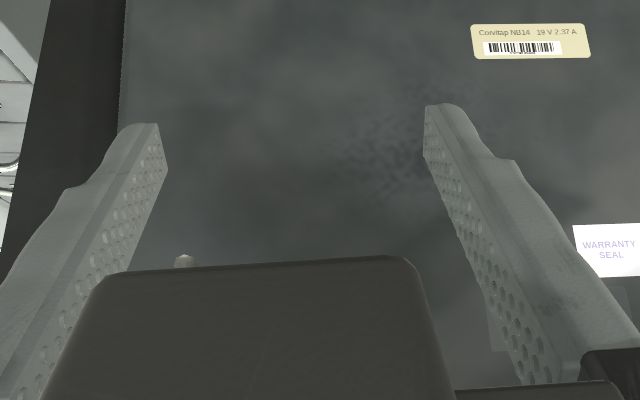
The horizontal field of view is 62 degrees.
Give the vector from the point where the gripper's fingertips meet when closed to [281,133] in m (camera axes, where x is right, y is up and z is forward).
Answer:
(-0.008, 0.009, 0.063)

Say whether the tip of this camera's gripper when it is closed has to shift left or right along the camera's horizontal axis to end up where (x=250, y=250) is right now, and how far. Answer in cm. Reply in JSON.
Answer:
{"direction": "left", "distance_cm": 2.0}

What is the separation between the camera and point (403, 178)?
8.91 inches

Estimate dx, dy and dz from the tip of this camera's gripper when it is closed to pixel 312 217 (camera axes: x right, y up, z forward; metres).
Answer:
(0.005, -0.026, 0.053)

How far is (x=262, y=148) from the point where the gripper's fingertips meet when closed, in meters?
0.062

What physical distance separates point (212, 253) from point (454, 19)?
0.155 metres

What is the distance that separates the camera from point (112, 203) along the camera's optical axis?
12.4 cm

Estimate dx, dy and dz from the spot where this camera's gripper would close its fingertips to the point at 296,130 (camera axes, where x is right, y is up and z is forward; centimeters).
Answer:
(-0.2, 1.1, 6.3)

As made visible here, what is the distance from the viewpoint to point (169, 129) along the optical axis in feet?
0.748

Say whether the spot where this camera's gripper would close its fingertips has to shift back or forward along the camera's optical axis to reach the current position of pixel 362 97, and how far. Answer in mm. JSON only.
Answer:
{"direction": "forward", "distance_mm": 70}

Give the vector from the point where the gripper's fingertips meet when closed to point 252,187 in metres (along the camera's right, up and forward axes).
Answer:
(-0.020, -0.014, 0.055)

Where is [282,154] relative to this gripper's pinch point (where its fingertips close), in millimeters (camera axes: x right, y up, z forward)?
(-8, 0, 60)

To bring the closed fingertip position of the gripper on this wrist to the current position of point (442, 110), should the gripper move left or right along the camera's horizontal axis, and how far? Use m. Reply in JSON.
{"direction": "right", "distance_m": 0.044}

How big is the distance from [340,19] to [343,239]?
0.104 m

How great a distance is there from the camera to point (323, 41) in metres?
0.244

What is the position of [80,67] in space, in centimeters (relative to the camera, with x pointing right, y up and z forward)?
(-10.9, 6.0, 24.3)

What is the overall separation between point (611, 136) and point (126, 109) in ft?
0.698

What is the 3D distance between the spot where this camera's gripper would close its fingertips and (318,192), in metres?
0.059

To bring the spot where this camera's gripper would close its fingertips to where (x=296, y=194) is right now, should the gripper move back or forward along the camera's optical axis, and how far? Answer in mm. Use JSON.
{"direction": "forward", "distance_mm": 55}

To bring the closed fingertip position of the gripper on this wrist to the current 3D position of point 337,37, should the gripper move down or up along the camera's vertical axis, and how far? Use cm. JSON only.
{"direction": "up", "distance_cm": 5.5}
